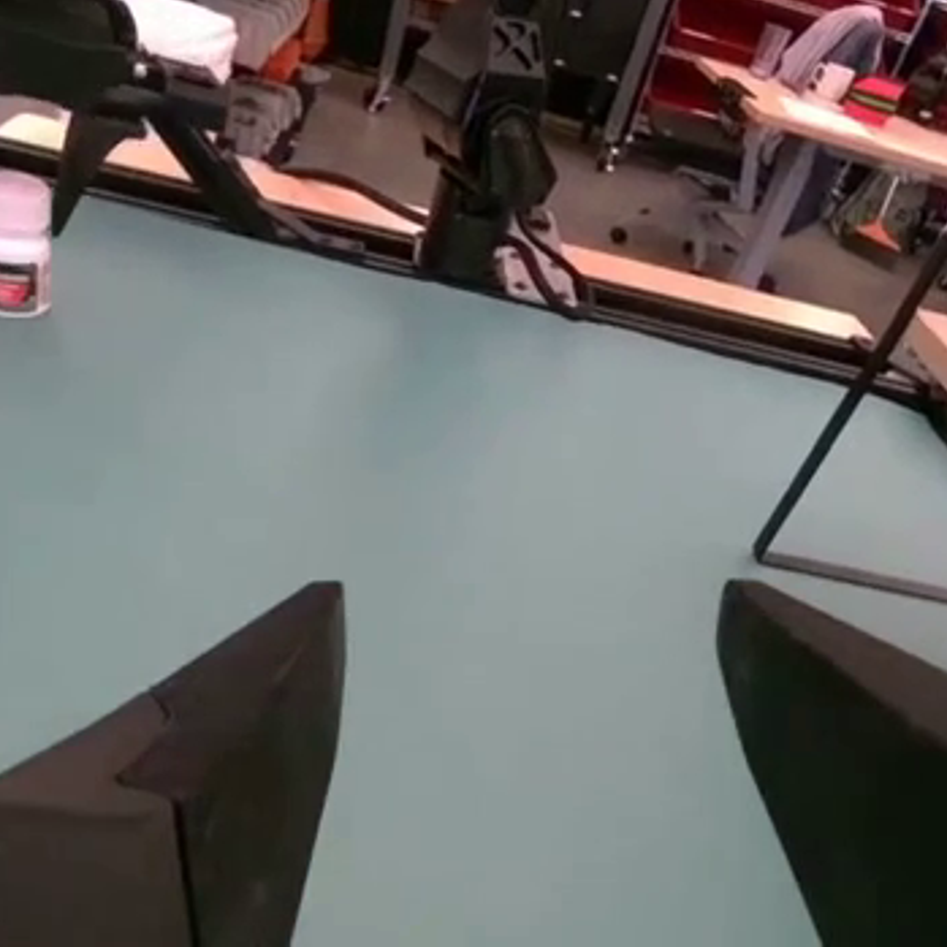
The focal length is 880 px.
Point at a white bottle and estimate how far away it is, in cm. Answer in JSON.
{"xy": [12, 191], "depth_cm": 42.4}
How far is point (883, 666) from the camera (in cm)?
7.9
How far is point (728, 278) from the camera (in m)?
2.917
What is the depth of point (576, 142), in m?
4.124
